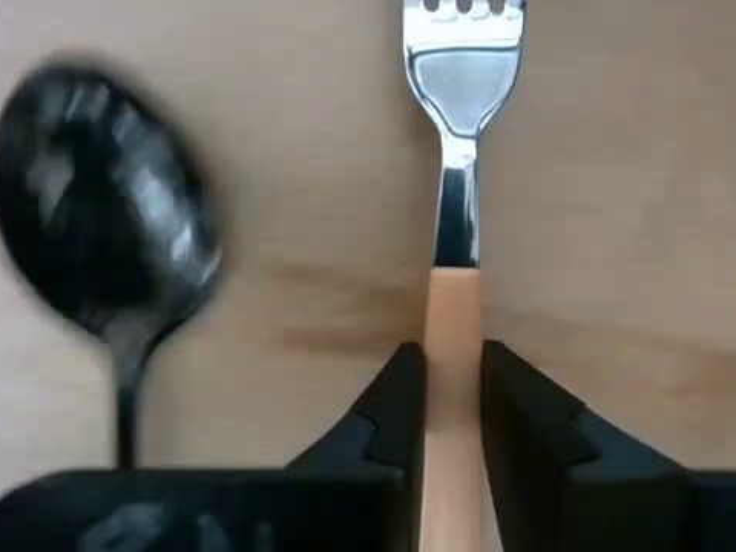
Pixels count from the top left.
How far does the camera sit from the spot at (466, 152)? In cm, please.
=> 10.3 centimeters
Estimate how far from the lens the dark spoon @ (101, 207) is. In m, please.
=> 0.105 meters
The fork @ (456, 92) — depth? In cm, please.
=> 10.3 centimeters
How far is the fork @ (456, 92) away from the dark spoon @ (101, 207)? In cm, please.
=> 7.7 centimeters
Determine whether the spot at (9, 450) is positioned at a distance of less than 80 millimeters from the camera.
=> no
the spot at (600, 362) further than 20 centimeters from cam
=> no
